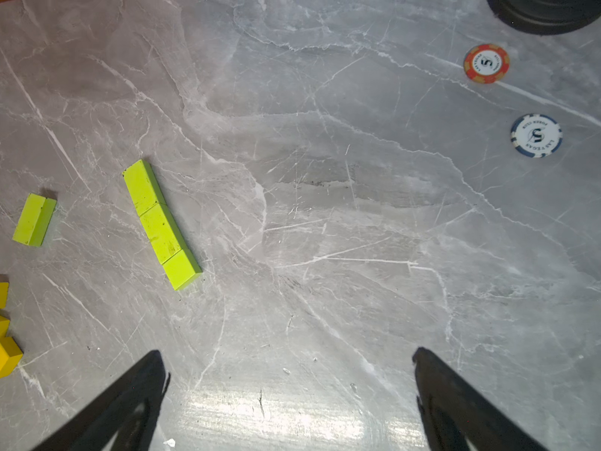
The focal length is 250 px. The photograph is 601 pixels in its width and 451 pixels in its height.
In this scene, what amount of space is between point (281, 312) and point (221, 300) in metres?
0.069

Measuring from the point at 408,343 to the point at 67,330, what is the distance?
1.271ft

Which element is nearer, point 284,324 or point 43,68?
point 284,324

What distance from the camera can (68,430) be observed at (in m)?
0.060

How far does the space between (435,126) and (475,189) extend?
0.232ft

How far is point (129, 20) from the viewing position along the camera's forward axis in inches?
13.99

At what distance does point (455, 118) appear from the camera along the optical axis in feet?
0.865

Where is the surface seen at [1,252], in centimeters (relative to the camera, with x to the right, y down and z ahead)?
(-41.1, 3.5, 32.8)

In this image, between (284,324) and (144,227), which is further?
(144,227)

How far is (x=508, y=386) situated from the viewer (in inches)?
8.87

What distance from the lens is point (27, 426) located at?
28.6 cm

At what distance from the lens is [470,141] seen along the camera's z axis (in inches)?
10.16

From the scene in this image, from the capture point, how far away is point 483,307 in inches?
9.28

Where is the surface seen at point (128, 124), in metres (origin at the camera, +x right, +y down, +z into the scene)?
(-0.232, -0.127, 0.328)

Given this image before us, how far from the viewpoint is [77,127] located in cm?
34.0

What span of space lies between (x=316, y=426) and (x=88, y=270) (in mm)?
312

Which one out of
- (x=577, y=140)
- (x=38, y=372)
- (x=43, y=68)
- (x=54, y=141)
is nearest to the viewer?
(x=577, y=140)

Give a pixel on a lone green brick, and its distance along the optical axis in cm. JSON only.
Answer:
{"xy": [34, 221], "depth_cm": 31.0}
